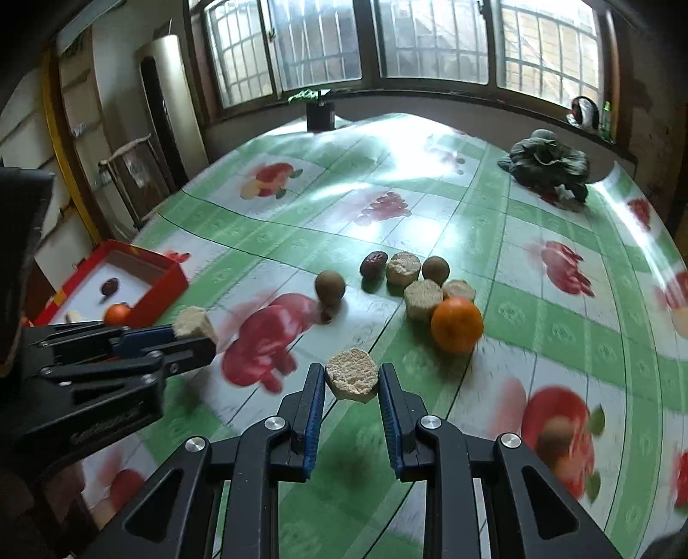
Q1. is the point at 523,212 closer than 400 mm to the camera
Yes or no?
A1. Yes.

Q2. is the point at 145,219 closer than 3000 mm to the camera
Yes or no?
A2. Yes.

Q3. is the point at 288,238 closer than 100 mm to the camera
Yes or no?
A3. No.

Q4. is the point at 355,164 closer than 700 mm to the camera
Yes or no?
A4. Yes.

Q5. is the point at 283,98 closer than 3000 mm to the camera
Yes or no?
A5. Yes.

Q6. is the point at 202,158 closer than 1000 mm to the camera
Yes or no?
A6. No.

